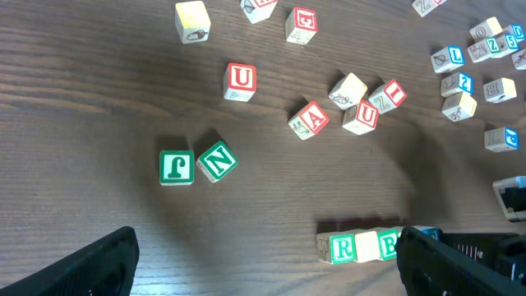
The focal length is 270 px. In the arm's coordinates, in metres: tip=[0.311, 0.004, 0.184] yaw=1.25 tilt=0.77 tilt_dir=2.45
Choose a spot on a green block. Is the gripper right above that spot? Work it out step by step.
Green block: at (176, 160)
Spot straight below the gripper: (201, 224)
Gap right in the picture ≈ -0.030 m
Gap up in the picture ≈ 0.059 m
Picture right, in the arm's axes = (cos(yaw), sin(yaw)) = (cos(1.25), sin(1.25)) = (0.315, 0.949)
Picture up, in the arm's axes = (-sin(yaw), cos(yaw)) = (-0.949, 0.315)
Move = gap right × picture right + gap up × picture up = -0.030 × (0.315, 0.949) + 0.059 × (-0.949, 0.315) = (-0.065, -0.010) m
New position = tip + move = (0.311, 0.004) + (-0.065, -0.010) = (0.246, -0.006) m
Distance to move = √((-0.065)² + (-0.010)²) = 0.066 m
Lined up (within 0.02 m)? 0.066 ≥ 0.02, so no
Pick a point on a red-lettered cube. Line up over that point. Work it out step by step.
Red-lettered cube: at (240, 82)
Spot straight below the gripper: (201, 224)
Gap right in the picture ≈ 0.027 m
Gap up in the picture ≈ 0.147 m
Picture right, in the arm's axes = (cos(yaw), sin(yaw)) = (cos(1.25), sin(1.25)) = (0.315, 0.949)
Picture up, in the arm's axes = (-sin(yaw), cos(yaw)) = (-0.949, 0.315)
Move = gap right × picture right + gap up × picture up = 0.027 × (0.315, 0.949) + 0.147 × (-0.949, 0.315) = (-0.131, 0.072) m
New position = tip + move = (0.311, 0.004) + (-0.131, 0.072) = (0.180, 0.076) m
Distance to move = √((-0.131)² + 0.072²) = 0.149 m
Lined up before the move (within 0.02 m)? 0.149 ≥ 0.02, so no
